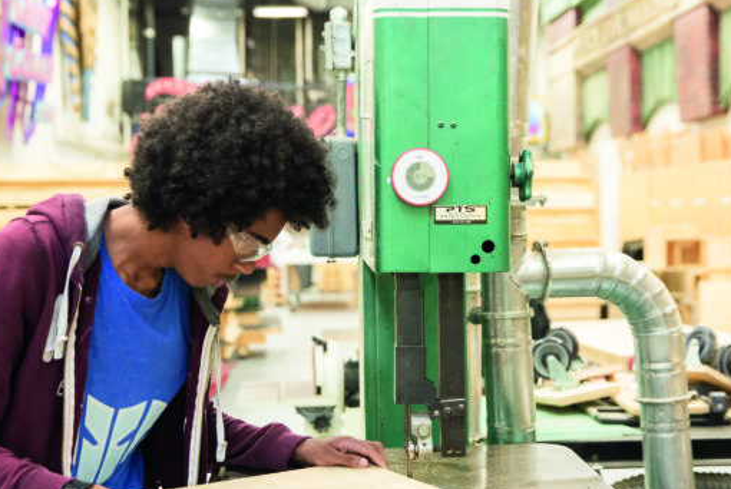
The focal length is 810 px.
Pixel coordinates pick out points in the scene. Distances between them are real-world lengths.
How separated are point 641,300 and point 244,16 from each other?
10.7 metres

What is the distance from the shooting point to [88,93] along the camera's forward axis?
26.4 feet

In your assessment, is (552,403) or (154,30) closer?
(552,403)

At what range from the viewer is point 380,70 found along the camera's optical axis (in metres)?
1.20

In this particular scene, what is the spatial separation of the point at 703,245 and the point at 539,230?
142 cm

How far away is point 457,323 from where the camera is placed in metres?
1.25

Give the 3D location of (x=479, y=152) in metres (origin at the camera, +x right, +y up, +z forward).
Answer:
(0.17, 0.13, 1.18)

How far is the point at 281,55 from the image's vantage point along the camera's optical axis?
40.0ft

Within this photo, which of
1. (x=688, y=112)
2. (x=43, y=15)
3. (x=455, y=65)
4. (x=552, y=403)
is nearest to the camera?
(x=455, y=65)

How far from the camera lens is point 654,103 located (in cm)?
951

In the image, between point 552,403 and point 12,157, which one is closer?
point 552,403

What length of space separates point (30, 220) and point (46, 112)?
548 cm

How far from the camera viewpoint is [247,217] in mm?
1192

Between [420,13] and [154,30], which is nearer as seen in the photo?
[420,13]

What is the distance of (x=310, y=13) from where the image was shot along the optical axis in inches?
475

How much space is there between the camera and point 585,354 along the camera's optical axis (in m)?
3.32

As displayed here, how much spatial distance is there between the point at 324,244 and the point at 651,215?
22.3ft

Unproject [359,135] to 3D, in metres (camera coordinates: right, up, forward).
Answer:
(-0.01, 0.22, 1.61)

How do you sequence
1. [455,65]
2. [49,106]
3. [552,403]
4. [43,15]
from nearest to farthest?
[455,65] → [552,403] → [43,15] → [49,106]

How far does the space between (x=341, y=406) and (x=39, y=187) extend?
2.61 metres

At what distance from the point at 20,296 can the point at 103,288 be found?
0.15 m

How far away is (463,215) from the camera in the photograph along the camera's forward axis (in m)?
1.18

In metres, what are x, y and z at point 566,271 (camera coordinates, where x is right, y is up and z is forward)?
(0.41, -0.06, 1.63)
